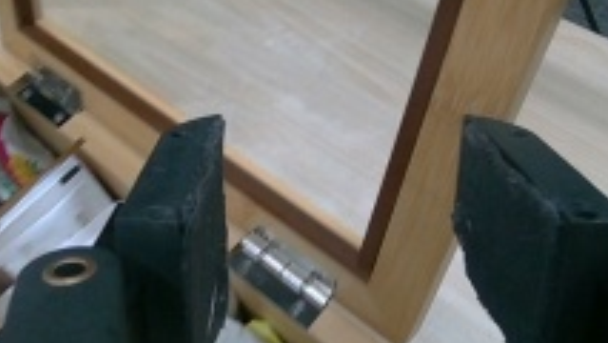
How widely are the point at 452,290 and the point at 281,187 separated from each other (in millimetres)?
116

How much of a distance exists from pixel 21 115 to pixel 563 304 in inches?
10.14

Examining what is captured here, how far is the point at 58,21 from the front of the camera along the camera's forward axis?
0.26 m

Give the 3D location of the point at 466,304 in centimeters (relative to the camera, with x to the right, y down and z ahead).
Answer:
(7.2, 5.9, 28.4)

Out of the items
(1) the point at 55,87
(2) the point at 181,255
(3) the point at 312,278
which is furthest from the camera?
(1) the point at 55,87

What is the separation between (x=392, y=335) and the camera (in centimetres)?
20.1

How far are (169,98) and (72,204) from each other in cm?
6.0

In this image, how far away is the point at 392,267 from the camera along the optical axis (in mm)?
186

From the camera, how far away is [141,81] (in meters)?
0.24

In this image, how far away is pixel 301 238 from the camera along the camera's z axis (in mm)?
208

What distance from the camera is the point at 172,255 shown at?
71mm

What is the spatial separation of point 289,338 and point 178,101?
9.7cm

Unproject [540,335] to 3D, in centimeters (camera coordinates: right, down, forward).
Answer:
(2.8, 2.0, 7.7)

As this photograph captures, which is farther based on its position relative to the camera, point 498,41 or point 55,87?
point 55,87

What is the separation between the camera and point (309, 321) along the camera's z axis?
20.9 centimetres

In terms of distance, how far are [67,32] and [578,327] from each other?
0.24 meters

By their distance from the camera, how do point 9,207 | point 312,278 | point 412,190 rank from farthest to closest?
point 9,207, point 312,278, point 412,190

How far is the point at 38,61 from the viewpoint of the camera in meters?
0.27

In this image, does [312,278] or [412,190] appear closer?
[412,190]

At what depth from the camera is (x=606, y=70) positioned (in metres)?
0.35

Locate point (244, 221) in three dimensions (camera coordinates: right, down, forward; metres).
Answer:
(-0.021, 0.017, 0.223)
